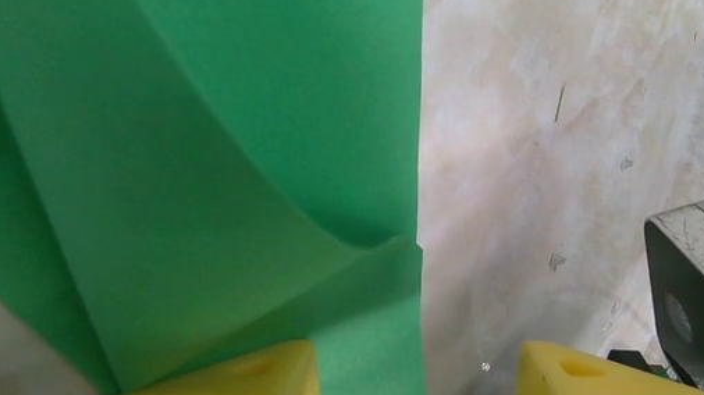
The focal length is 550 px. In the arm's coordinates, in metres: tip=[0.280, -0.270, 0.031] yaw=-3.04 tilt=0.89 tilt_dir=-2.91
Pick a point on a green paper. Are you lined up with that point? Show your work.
Green paper: at (203, 63)
Spot straight below the gripper: (361, 334)
Error right in the image ≈ -0.023 m
Error up in the image ≈ 0.053 m
Image right, in the arm's axes = (cos(yaw), sin(yaw)) = (cos(-3.04), sin(-3.04)) = (-0.995, -0.101)
Image up, in the arm's axes = (-sin(yaw), cos(yaw)) = (0.101, -0.995)
Move = error right × image right + error up × image up = -0.023 × (-0.995, -0.101) + 0.053 × (0.101, -0.995) = (0.028, -0.050) m
Target = tip + move = (0.280, -0.270) + (0.028, -0.050) = (0.308, -0.320) m
Length of the move = √(0.028² + (-0.050)²) = 0.057 m
Lined up (within 0.02 m)? 0.057 ≥ 0.02, so no
